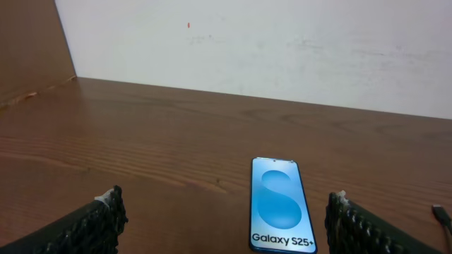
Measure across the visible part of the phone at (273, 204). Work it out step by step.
Real size ≈ 7.5 cm
Endpoints: (250, 204), (307, 206)
Size in the image = √((307 - 250)² + (206 - 204)²) = 57 px
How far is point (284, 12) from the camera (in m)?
0.51
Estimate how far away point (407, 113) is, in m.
0.58
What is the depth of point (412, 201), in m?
0.33
